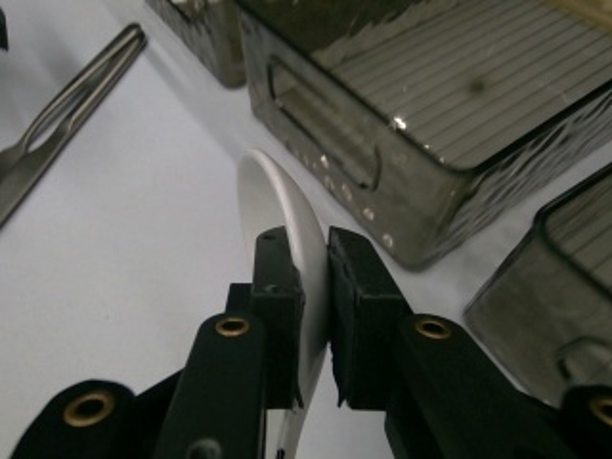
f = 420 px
Operator: The point at 159,218 vs the point at 132,56: is the first one farther from the camera?
Robot: No
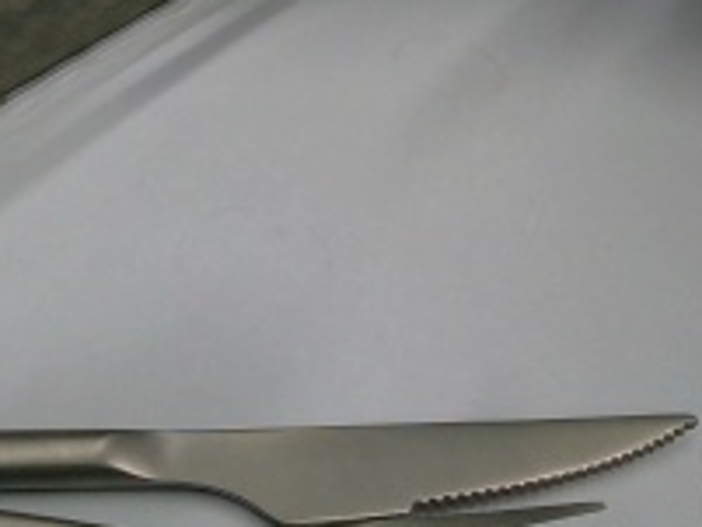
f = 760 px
Operator: The point at 543,500 vs the point at 605,298: is the first one farther from the camera?
Robot: No
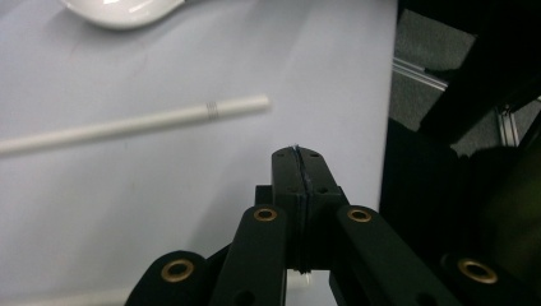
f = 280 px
Operator: The chopstick at 133,124 vs the point at 428,60: is the first one farther from the camera?
Robot: No
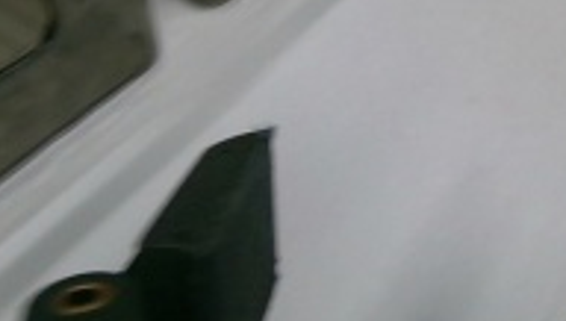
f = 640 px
Operator: The point at 249,210 vs the point at 154,125: is the first one farther from the camera?
Robot: No
